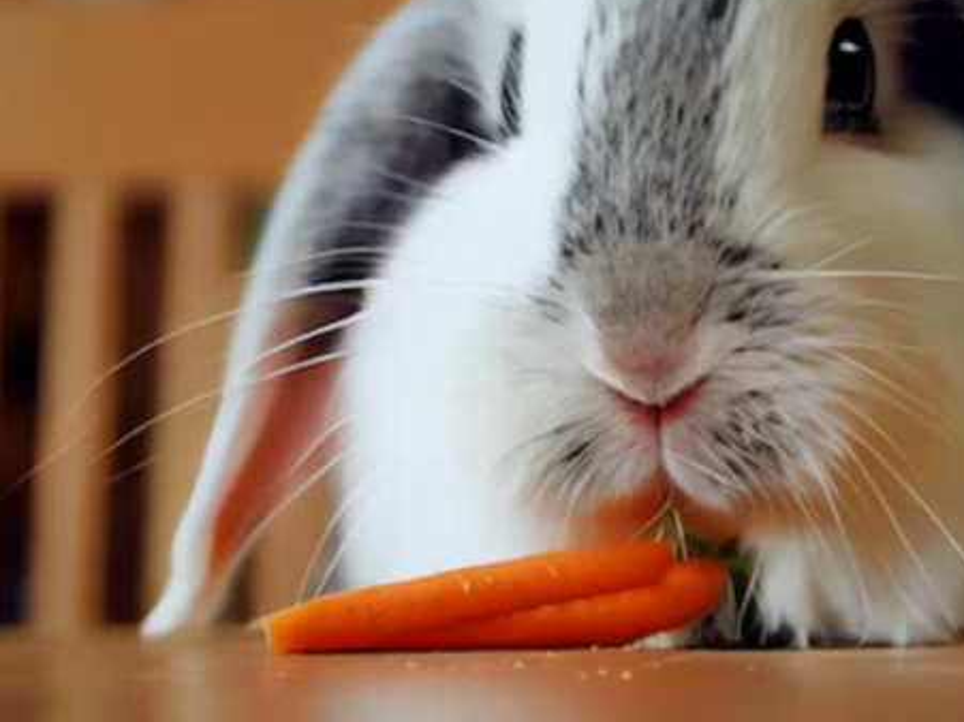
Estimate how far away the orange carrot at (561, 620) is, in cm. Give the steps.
Opposite edges: (389, 650), (719, 562)
Physical size ~ 4.6 cm
Apparent size = sqrt((719 - 389)**2 + (650 - 562)**2) = 342 px
Focal length ~ 2600 px
Depth = focal length * physical size / apparent size = 2600 * 4.6 / 342 = 35.0 cm
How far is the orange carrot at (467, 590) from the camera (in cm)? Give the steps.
Opposite edges: (267, 639), (672, 556)
Physical size ~ 5.5 cm
Apparent size = sqrt((672 - 267)**2 + (639 - 556)**2) = 413 px
Depth = focal length * physical size / apparent size = 2600 * 5.5 / 413 = 34.6 cm
